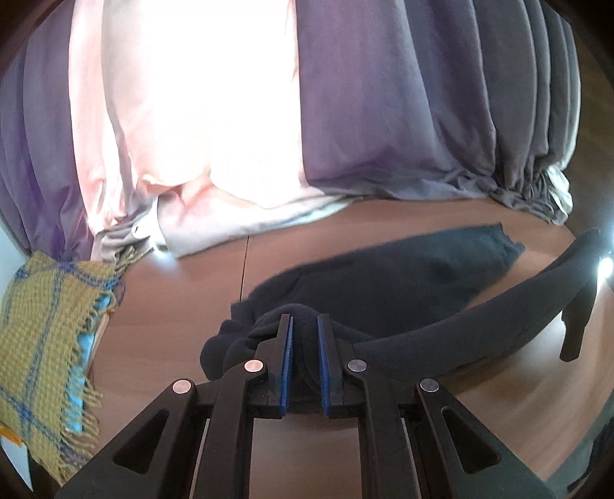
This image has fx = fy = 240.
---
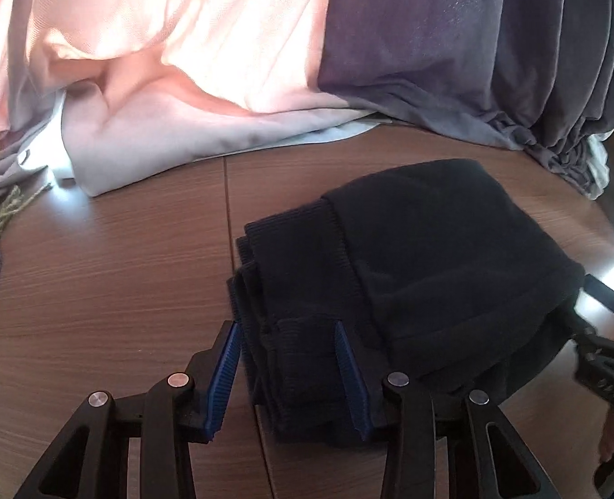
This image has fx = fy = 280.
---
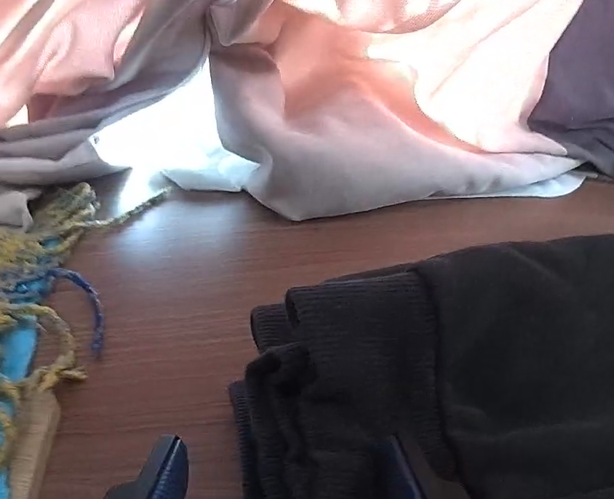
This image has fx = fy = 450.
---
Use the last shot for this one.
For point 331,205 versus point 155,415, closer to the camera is point 155,415.
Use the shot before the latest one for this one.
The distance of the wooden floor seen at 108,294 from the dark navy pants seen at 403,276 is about 20 centimeters.
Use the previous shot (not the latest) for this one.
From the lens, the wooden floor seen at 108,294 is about 16 centimeters away.
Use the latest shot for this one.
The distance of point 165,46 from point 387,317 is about 25 centimeters.
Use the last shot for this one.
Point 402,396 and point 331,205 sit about 20 centimeters from each other.
